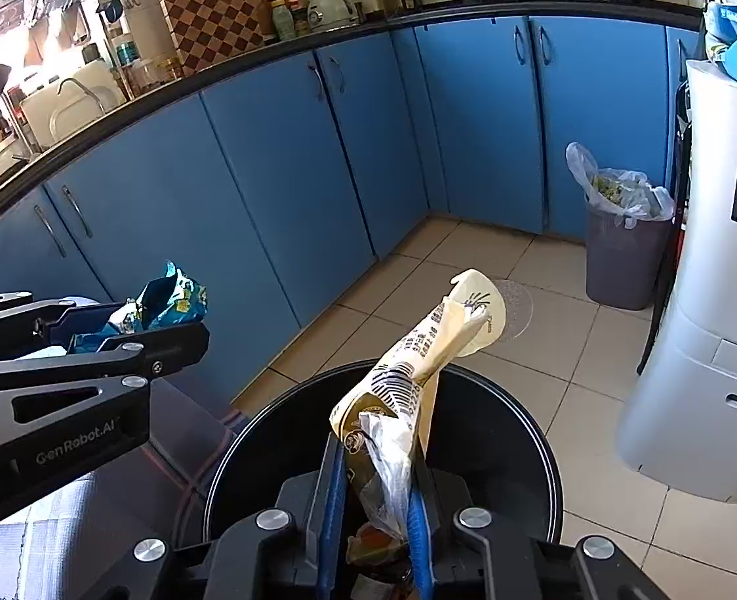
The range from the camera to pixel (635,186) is 33.0 inches.
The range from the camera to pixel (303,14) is 51.7 inches.
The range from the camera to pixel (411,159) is 52.8 inches.
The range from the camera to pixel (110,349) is 4.8 inches.
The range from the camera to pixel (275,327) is 42.0 inches.
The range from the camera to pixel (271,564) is 2.5 inches.
